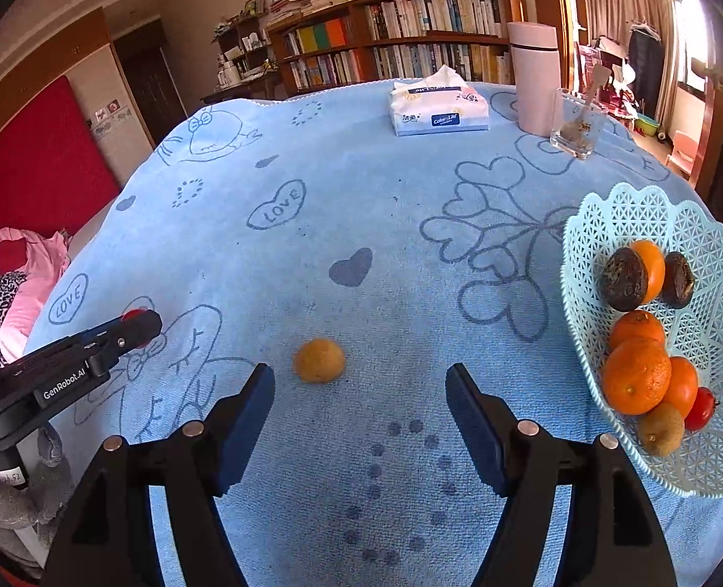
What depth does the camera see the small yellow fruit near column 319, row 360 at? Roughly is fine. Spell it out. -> sixteen centimetres
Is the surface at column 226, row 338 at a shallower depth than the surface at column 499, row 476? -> no
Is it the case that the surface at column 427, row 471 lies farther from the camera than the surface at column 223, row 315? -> no
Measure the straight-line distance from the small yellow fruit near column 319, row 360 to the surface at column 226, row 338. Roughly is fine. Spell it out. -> nine centimetres
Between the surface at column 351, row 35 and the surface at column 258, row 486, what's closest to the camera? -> the surface at column 258, row 486
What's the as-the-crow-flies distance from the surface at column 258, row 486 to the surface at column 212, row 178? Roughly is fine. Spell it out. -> forty centimetres
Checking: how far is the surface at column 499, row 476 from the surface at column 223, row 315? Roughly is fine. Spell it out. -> twenty-one centimetres
